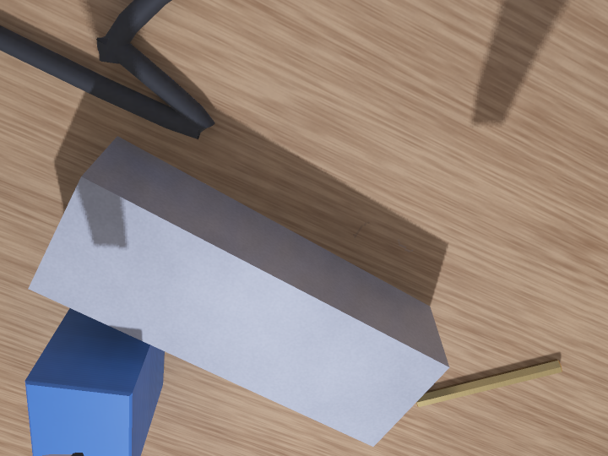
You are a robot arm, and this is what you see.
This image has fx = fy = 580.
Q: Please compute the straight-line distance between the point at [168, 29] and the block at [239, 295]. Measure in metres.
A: 0.067
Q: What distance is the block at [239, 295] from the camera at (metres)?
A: 0.144
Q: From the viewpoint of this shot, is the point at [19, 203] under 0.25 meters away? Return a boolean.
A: True
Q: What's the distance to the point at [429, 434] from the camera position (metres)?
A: 0.204
